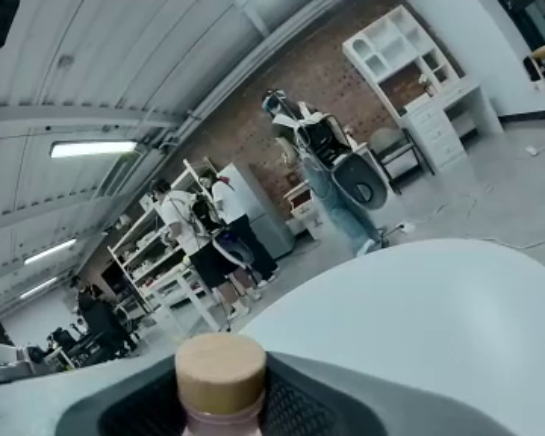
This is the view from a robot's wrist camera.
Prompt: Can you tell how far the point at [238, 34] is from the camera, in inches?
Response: 107.6 inches

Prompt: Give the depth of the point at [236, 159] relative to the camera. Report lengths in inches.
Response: 146.9 inches

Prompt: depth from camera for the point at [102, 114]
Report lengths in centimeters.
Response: 216.3 centimeters

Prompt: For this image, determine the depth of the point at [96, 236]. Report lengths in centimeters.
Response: 419.9 centimeters

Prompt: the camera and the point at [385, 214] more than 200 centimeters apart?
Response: Yes

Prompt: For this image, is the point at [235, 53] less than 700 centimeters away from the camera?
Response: Yes

